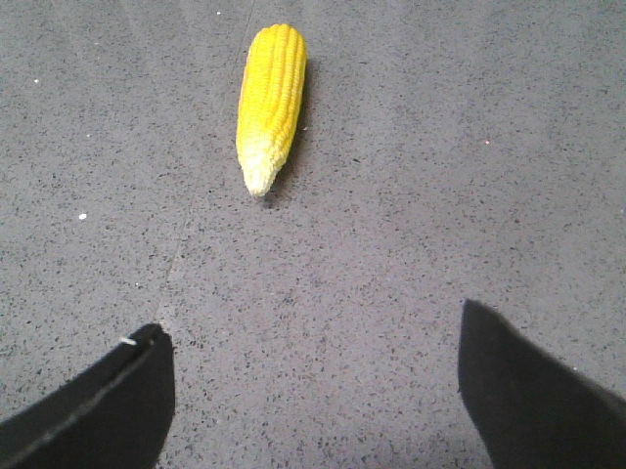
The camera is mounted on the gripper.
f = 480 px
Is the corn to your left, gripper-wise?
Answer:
Yes
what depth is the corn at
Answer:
About 369 millimeters
